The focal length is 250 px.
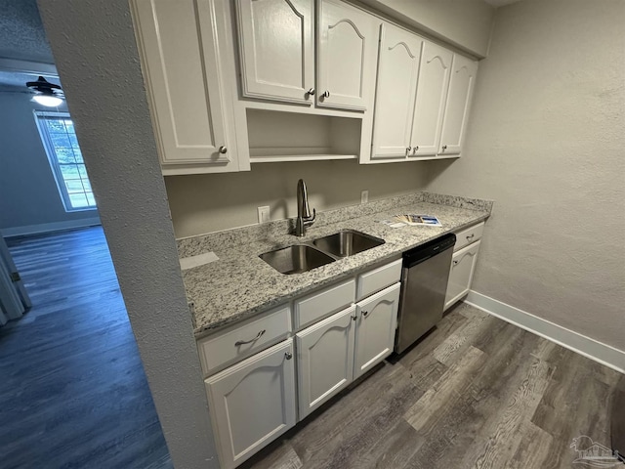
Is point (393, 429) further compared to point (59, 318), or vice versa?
point (59, 318)

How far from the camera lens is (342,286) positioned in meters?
1.22

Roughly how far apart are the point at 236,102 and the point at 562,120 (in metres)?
2.12

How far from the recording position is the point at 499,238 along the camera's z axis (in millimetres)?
2146

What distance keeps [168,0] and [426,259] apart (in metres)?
1.69

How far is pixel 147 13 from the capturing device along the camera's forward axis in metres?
0.79

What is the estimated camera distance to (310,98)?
1.20 metres

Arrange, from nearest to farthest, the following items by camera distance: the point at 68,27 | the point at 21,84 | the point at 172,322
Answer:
the point at 68,27, the point at 172,322, the point at 21,84

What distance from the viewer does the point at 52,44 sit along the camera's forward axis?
411 millimetres

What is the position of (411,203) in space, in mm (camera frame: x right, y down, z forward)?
(980, -304, 2484)

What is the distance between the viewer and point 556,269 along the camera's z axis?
1896 millimetres

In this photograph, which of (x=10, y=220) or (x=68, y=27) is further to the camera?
(x=10, y=220)

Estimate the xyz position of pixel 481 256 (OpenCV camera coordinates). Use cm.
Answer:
(155, 20, 229)

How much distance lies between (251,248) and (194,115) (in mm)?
728

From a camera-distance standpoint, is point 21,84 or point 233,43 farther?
point 21,84

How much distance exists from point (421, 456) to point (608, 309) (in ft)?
5.50

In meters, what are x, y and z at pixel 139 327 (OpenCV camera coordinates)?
(-0.43, 0.23, 0.62)

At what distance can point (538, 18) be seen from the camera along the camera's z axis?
169 centimetres

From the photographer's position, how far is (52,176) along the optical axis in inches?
180

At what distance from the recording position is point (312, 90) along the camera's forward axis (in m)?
1.18

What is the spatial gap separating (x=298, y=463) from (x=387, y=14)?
2.34 m

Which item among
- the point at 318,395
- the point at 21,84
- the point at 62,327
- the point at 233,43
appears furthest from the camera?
the point at 21,84

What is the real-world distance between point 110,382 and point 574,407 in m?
2.86
